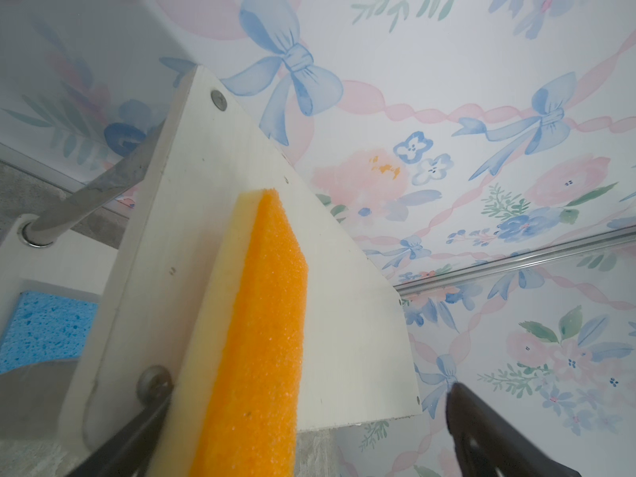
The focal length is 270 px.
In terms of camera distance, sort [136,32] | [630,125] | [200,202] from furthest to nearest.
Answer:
[630,125] > [136,32] > [200,202]

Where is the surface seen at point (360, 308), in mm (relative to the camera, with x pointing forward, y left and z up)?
(316, -51, -78)

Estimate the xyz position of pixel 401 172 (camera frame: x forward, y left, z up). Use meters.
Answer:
(0.483, -0.150, 0.110)

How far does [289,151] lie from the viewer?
1.381 feet

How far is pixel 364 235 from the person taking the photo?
2.159ft

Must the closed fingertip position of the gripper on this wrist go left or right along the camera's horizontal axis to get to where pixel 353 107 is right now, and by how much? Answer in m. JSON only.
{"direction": "right", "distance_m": 0.049}

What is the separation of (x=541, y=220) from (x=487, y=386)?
1.460 ft

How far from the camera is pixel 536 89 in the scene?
37.0 cm

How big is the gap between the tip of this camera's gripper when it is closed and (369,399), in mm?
206

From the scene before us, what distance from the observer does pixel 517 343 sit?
0.747 m

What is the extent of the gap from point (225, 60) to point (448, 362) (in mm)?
903

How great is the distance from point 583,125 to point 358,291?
1.473ft

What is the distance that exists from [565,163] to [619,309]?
18.18 inches

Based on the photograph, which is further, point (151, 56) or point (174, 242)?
point (151, 56)

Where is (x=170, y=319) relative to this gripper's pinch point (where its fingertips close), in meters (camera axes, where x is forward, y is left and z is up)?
(0.017, 0.060, 0.022)

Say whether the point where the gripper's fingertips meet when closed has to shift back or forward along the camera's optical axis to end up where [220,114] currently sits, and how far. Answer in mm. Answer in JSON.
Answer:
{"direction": "forward", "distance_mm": 87}

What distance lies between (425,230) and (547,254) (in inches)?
16.63

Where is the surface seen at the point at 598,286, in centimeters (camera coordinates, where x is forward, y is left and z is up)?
(70.9, -74.9, -11.9)

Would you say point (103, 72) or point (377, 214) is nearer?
point (103, 72)

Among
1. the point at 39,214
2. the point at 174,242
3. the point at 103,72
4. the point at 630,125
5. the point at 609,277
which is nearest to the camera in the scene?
the point at 174,242

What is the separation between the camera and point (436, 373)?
82.0 centimetres

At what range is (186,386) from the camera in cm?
8.3

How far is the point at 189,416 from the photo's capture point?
77 millimetres

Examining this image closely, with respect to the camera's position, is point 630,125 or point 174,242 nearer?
point 174,242

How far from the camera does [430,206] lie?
579 mm

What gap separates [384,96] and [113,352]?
14.81 inches

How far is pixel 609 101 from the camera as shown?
396mm
